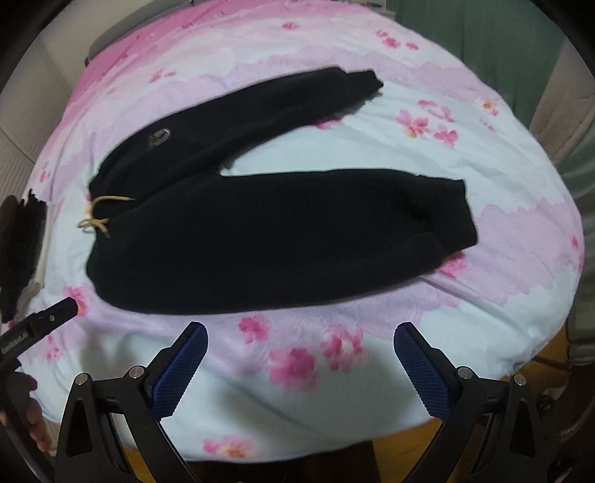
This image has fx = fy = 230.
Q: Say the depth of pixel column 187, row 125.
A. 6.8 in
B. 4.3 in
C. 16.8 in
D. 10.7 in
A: D
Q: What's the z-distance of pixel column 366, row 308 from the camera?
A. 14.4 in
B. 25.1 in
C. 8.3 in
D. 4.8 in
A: C
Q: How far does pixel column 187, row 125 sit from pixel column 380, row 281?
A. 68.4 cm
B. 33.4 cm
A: B
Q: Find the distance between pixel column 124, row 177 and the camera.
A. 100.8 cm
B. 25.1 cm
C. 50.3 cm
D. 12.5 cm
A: B
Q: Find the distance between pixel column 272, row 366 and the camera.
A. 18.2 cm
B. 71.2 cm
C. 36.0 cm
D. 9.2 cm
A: A
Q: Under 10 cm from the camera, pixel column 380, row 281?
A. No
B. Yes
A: A
